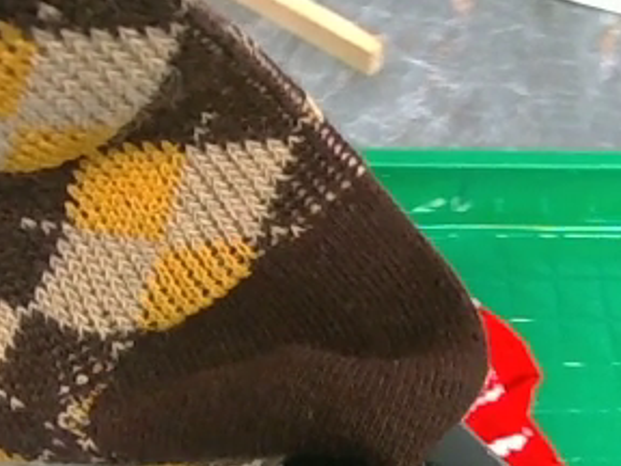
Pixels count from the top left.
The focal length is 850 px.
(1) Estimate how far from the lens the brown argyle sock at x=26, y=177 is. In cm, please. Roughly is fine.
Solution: 11cm
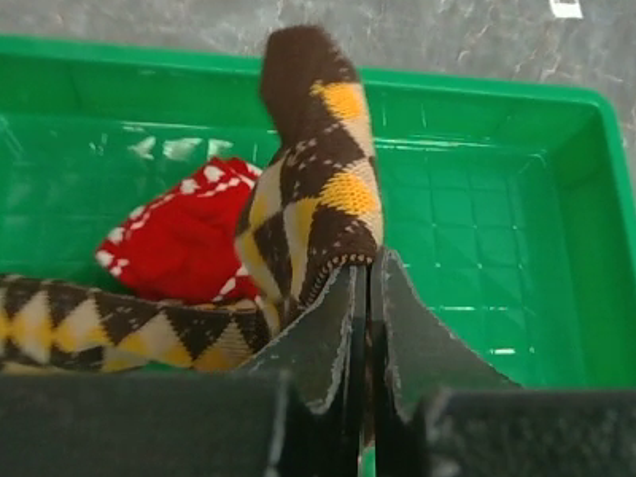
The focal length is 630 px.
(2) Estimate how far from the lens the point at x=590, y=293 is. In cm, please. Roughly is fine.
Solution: 36cm
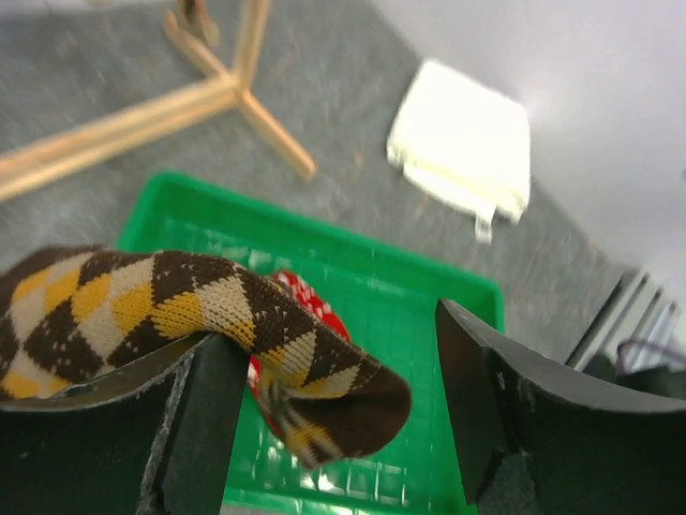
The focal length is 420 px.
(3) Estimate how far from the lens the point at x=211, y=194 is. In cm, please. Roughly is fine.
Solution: 38cm
